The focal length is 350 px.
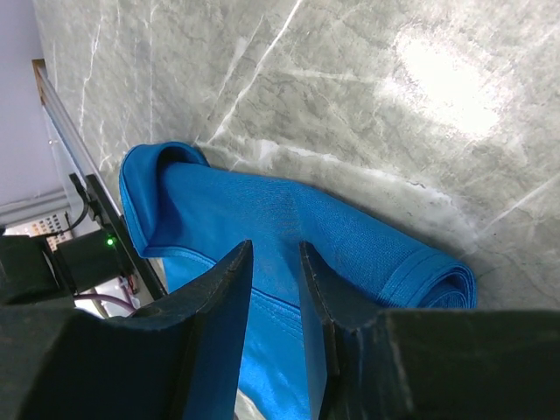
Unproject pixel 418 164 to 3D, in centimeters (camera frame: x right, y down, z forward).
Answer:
(3.9, -1.3, 10.0)

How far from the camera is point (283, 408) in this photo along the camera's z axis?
0.21m

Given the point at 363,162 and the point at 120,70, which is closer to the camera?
the point at 363,162

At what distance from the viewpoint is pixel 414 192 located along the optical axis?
0.10 m

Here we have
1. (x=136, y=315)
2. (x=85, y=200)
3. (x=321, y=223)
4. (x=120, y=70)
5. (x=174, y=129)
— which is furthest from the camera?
(x=85, y=200)

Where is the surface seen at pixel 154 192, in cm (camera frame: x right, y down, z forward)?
(-8.5, -1.0, 22.0)

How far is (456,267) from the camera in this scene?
9.4cm

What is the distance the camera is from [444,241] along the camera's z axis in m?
0.10

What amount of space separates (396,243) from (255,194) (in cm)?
7.3

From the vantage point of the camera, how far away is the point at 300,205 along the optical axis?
0.14 m

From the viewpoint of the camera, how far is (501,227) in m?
0.09

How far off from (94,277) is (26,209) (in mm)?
400

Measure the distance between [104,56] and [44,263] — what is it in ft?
0.72

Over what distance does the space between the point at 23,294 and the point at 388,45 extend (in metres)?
0.39

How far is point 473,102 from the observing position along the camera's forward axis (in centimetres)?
8.4

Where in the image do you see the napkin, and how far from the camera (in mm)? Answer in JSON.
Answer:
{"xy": [289, 210], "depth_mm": 146}

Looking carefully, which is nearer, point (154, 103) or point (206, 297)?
point (206, 297)

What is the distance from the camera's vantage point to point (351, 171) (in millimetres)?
120
